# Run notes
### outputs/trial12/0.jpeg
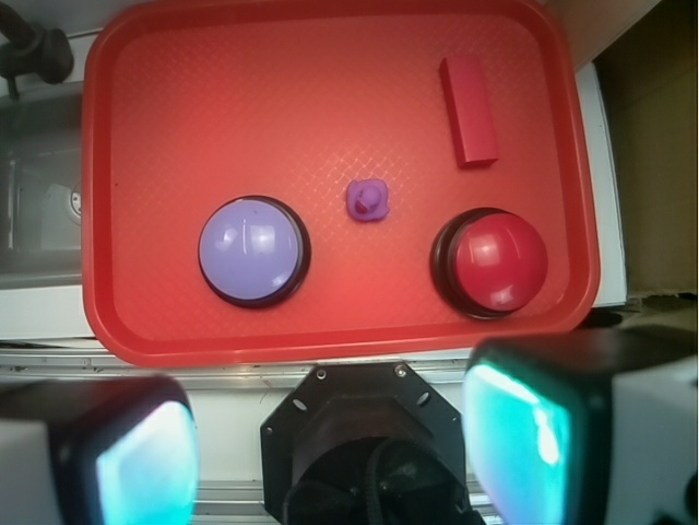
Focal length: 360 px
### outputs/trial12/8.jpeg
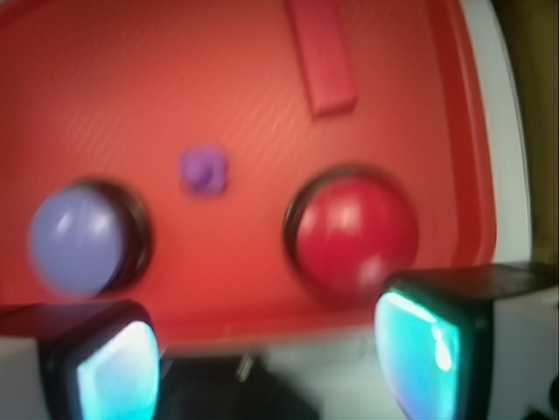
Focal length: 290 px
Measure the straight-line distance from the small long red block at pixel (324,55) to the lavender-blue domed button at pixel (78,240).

19.8 centimeters

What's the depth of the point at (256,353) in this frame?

19.5 centimeters

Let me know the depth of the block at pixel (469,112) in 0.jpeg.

28.5 centimeters

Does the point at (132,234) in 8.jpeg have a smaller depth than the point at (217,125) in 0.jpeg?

Yes

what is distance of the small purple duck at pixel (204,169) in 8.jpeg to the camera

18.2 centimeters

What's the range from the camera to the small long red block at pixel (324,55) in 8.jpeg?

18.0 centimeters

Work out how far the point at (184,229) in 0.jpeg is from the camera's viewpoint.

29.1 centimeters

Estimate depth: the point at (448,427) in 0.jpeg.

26.6 centimeters

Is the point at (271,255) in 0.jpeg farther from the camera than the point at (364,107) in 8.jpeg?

Yes

